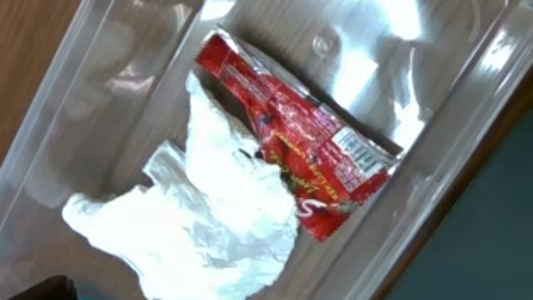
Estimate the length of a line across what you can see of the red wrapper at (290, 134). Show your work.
Actual span ≈ 12.5 cm
Endpoints: (202, 46), (360, 204)
Span in pixels = sqrt((360 - 202)^2 + (204 - 46)^2) = 223 px
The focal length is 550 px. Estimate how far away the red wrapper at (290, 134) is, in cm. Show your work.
Depth = focal length * actual span / span in pixels = 550 * 12.5 / 223 = 30.8 cm
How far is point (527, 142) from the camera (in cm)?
32.0
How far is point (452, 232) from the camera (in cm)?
33.5
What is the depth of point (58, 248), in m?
0.37
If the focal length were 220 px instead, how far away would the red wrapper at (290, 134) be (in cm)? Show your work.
Depth = focal length * actual span / span in pixels = 220 * 12.5 / 223 = 12.3 cm
